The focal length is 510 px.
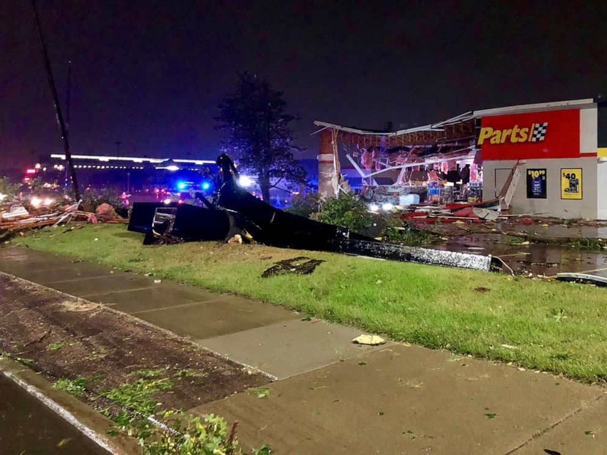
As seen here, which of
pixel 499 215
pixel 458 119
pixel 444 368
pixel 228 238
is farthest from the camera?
pixel 458 119

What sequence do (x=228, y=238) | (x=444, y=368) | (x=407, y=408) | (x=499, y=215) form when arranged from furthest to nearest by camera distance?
(x=499, y=215) > (x=228, y=238) > (x=444, y=368) > (x=407, y=408)

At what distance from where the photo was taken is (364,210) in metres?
14.8

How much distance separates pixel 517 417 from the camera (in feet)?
12.1

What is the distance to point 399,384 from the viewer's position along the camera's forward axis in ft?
14.5

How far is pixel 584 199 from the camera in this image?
70.6ft

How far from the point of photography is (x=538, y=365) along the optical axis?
460 cm

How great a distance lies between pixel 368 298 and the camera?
7.16 meters

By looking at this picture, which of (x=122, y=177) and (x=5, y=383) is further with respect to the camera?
(x=122, y=177)

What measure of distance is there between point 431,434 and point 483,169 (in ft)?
75.8

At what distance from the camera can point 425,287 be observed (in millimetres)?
7426

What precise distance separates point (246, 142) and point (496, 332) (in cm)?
2439

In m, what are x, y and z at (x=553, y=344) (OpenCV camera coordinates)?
(2.47, 1.15, 5.02)

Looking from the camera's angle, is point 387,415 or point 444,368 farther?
point 444,368

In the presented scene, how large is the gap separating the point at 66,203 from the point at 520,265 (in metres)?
18.8

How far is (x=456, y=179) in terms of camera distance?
97.3 feet

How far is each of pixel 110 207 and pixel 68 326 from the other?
14818mm

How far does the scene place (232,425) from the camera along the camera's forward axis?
3.78 metres

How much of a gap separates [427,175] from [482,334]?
2803cm

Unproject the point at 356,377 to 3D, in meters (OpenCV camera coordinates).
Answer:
(0.49, 1.37, 4.66)

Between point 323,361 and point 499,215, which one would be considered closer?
point 323,361

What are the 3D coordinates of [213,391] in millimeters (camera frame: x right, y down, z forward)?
(-795, 1451, 4504)

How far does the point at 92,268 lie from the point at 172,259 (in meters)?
1.79
